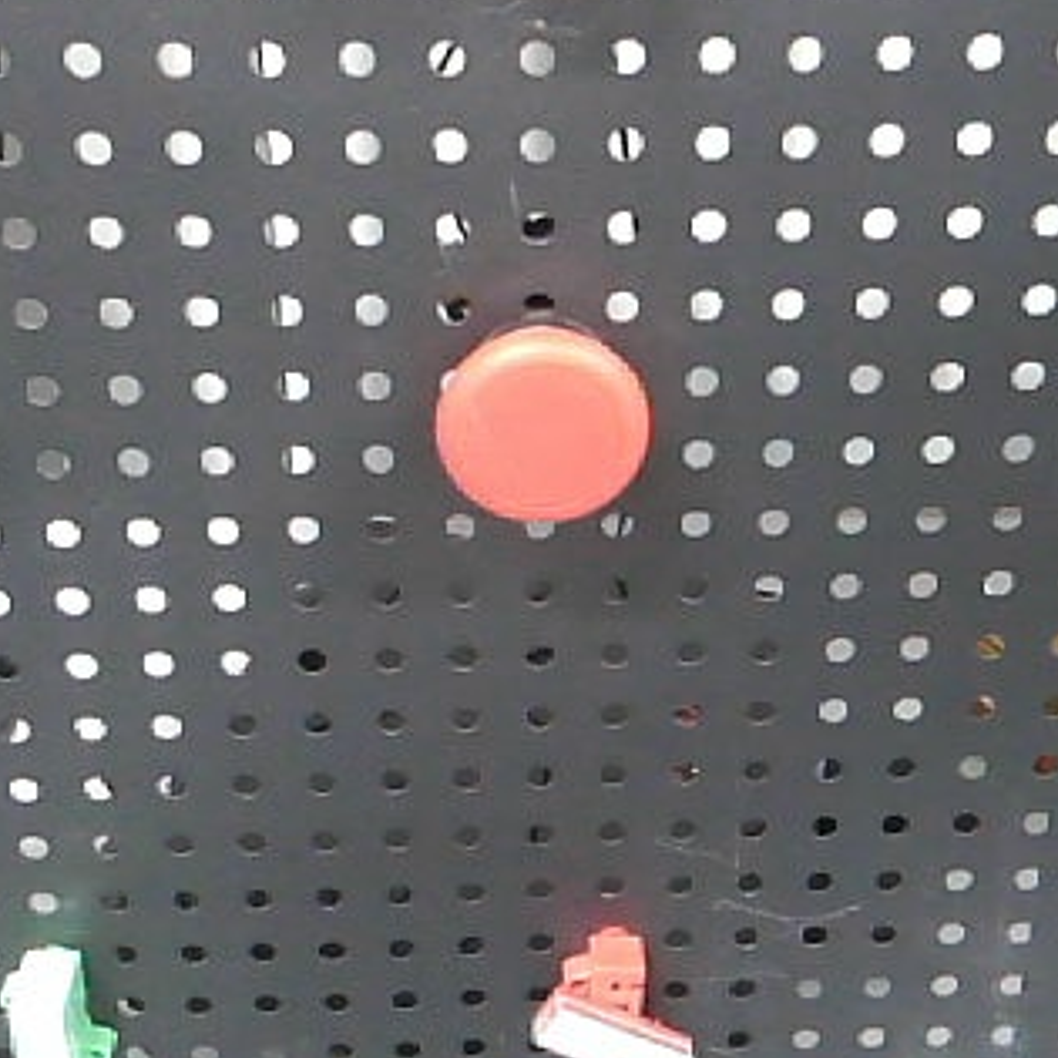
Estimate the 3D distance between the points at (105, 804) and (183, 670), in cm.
4.1
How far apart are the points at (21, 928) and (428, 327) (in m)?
0.175
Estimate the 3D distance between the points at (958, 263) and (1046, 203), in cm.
1.9
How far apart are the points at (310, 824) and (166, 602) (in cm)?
6.3
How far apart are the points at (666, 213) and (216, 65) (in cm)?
8.4
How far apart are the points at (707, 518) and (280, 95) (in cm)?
11.7
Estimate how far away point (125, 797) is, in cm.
35.9
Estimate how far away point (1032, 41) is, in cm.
29.3
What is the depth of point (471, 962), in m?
0.382
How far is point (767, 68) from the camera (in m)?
0.293
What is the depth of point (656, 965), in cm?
38.2
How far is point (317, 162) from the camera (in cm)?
29.8
